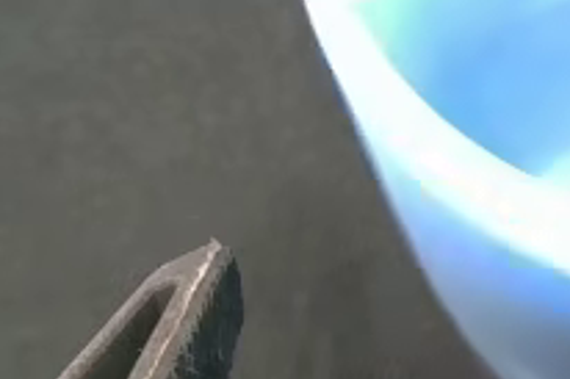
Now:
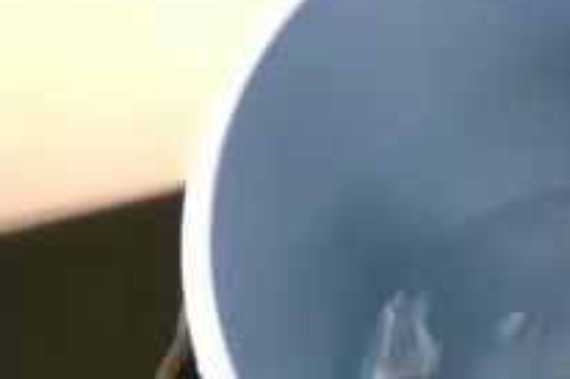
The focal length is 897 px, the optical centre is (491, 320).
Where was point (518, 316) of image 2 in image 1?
out of view
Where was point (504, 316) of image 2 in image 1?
out of view
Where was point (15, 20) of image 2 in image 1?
out of view
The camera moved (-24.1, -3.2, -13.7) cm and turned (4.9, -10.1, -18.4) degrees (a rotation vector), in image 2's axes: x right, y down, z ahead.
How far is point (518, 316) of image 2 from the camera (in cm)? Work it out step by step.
Match in image 1: out of view, so can't triangulate
Depth ≈ 13.5 cm
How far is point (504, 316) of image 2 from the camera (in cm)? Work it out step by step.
Match in image 1: out of view, so can't triangulate
Depth ≈ 13.5 cm
